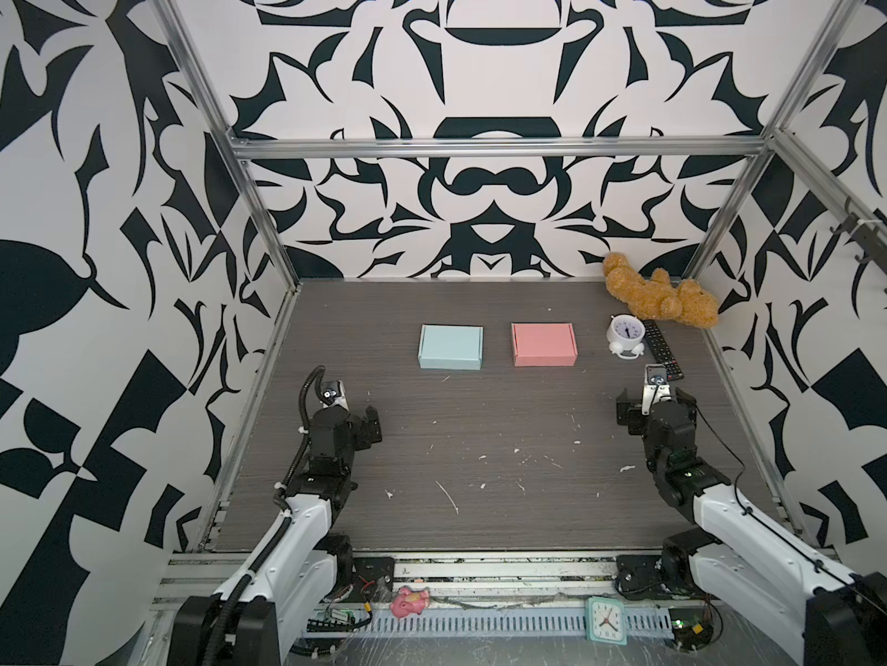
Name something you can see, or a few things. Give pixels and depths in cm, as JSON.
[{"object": "pink flat paper box", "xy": [533, 345], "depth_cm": 104.8}, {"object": "white alarm clock", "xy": [626, 332], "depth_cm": 109.3}, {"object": "teal square clock", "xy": [606, 615], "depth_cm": 70.2}, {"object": "brown teddy bear", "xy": [656, 297], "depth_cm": 108.7}]
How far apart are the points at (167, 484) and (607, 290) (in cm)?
103.7
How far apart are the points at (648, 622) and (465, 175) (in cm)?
97.4
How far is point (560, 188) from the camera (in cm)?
106.8
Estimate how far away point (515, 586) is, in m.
0.752
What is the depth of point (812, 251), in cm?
84.1
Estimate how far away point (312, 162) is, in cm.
99.6
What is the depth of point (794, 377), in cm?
88.8
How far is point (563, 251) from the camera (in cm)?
122.3
